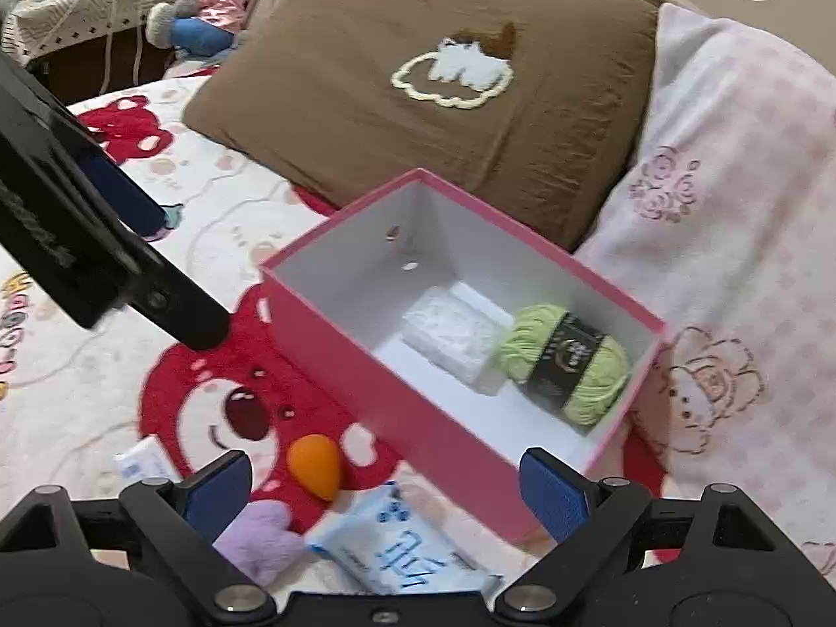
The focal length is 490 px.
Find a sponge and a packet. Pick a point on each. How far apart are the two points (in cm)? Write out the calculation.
Sponge: at (314, 466), depth: about 35.3 cm
Packet: at (399, 548), depth: about 33.5 cm
Difference in the image plane: about 8.6 cm
Depth difference = 35.3 - 33.5 = 1.8 cm
Straight-line distance = sqrt(difference in the image plane^2 + depth difference^2) = sqrt(8.6^2 + 1.8^2) = 8.8 cm
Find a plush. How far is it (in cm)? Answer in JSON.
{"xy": [261, 537], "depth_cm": 31.9}
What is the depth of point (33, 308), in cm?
42.1
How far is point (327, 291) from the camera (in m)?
0.454
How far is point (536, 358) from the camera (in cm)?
39.2
